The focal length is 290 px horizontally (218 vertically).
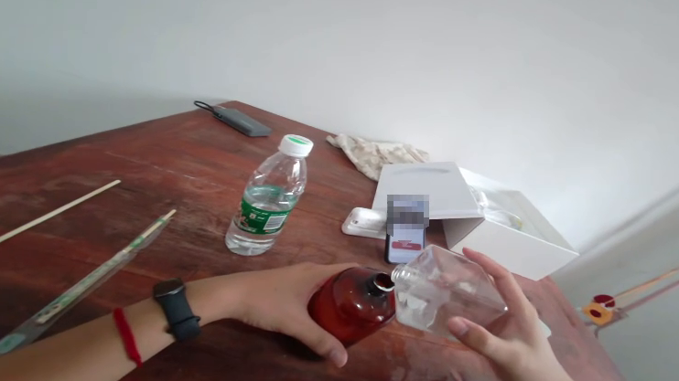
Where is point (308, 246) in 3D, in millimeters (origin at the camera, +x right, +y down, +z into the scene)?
(-44, 114, 456)

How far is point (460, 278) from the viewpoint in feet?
0.84

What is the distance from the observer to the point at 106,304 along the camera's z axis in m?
0.29

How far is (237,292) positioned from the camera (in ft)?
0.89

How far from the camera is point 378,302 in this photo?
0.27 meters

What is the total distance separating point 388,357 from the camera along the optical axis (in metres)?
0.34

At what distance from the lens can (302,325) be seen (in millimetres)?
262

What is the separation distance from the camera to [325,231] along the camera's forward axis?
1.642ft

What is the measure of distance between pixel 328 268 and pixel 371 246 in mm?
198

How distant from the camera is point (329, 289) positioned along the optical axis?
27.6cm

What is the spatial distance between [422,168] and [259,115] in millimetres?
504

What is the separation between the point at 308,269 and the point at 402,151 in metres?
0.71

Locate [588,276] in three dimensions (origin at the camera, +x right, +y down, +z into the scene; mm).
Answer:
(1078, 498, 1146)

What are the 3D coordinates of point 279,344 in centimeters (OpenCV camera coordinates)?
(-5.8, 20.7, 31.4)

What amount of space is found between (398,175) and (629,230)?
1.06 metres

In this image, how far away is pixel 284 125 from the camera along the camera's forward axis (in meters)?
0.84

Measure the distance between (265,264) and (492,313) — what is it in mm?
282

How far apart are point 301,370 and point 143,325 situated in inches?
6.42
